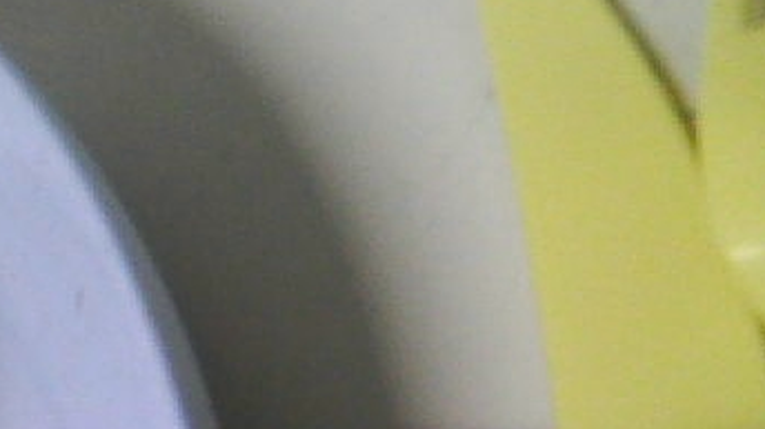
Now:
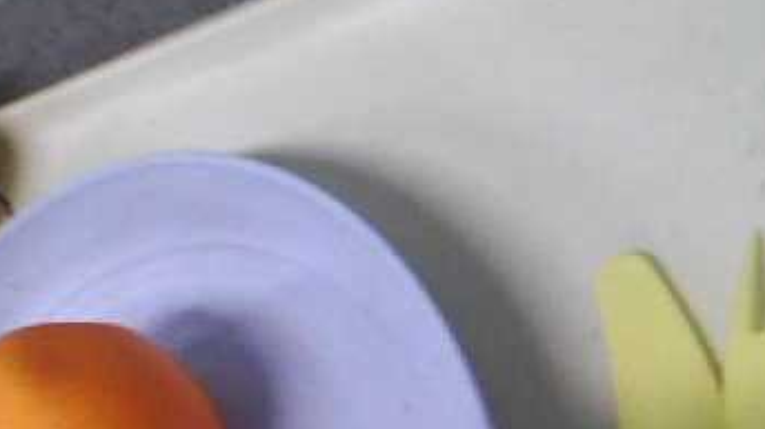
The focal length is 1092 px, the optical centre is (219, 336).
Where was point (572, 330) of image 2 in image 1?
[450, 92]
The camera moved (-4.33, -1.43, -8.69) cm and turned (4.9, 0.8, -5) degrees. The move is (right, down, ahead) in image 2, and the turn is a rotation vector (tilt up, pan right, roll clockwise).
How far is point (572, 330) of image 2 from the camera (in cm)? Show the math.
In image 1: (450, 92)
Lens distortion: small
With the camera's turn undone = (450, 92) rotated by (-4.9, -0.8, 5) degrees = (447, 209)
Shift in x = 447 - 572 = -125 px
Pixels from centre = 447 - 219 = 228 px
Depth = (focal length · move right - pixels from centre · move ahead) / shift = (1092 · (-4.33) - 228 · (-8.69)) / (-125) = (-4728.36 - (-1981.32)) / (-125) = -2747.04 / (-125) = 22.0 cm
